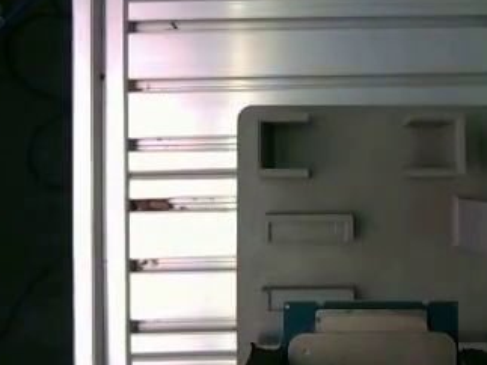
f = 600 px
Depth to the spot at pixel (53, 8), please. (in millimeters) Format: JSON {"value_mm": 1245}
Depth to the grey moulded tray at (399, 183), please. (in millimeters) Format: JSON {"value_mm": 379}
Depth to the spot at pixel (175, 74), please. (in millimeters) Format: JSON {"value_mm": 404}
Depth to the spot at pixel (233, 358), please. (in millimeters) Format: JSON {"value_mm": 402}
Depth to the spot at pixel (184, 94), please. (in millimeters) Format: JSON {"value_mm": 403}
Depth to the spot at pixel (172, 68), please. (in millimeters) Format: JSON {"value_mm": 405}
